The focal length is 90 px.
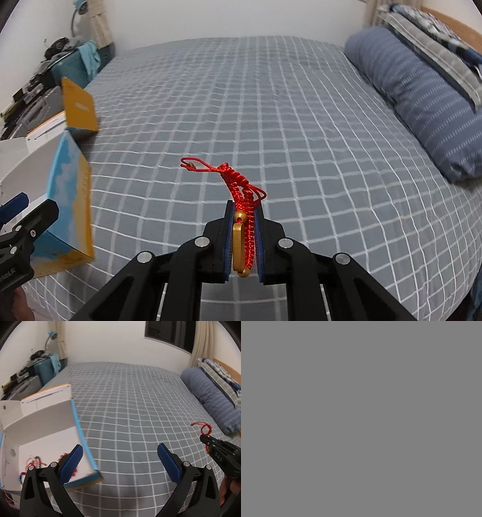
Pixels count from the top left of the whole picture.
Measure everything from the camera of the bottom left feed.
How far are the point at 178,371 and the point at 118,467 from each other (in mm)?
1350

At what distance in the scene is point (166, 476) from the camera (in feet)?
0.714

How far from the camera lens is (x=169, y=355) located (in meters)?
0.840

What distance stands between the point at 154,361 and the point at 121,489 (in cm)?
124.5

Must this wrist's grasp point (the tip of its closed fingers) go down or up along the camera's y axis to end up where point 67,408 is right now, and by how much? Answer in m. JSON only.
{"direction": "up", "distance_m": 0.073}

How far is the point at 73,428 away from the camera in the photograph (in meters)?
0.319

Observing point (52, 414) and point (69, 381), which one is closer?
point (52, 414)

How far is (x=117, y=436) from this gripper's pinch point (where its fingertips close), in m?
0.185

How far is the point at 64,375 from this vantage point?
29.70 inches

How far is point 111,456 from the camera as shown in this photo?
0.258m

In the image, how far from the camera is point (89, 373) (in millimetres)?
780

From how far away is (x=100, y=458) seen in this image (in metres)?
0.250

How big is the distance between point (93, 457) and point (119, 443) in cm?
9.5

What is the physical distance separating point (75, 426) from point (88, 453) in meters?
0.217

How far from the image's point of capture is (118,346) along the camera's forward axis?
2.710 feet

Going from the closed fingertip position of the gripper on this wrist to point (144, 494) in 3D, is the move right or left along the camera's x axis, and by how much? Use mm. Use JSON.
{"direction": "right", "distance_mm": 68}

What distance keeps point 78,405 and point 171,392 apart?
689 mm

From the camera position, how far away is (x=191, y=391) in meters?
0.748

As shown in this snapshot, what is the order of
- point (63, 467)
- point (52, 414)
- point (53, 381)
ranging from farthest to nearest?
point (53, 381) > point (52, 414) > point (63, 467)

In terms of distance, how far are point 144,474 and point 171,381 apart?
0.946 meters

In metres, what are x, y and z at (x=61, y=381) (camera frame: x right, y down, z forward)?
(-0.521, -0.344, 0.663)

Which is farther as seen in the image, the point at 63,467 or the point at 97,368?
the point at 97,368

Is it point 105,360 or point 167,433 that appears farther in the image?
point 105,360

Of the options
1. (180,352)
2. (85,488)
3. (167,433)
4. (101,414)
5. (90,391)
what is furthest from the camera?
(180,352)

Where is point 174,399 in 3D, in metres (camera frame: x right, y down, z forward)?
(0.396, -0.150, 0.581)

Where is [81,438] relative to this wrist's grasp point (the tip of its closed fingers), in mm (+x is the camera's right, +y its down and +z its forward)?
(-74, 1, 36)

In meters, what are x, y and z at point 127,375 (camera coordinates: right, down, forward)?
(0.075, -0.418, 0.796)
